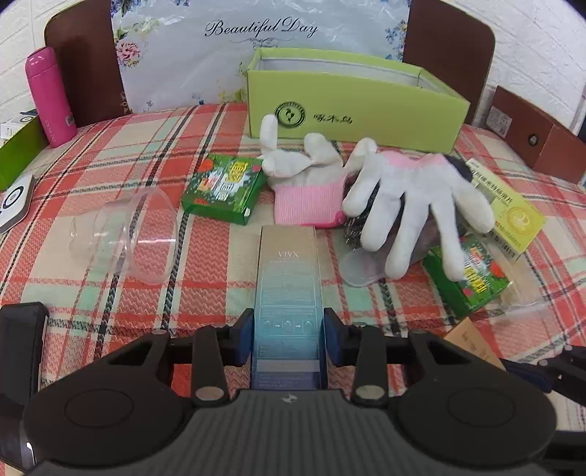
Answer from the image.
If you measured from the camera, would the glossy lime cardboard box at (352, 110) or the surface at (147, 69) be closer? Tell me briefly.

The glossy lime cardboard box at (352, 110), it seems.

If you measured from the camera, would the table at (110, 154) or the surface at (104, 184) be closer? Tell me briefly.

The surface at (104, 184), it seems.

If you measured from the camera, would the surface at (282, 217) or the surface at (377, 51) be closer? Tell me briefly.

The surface at (282, 217), it seems.

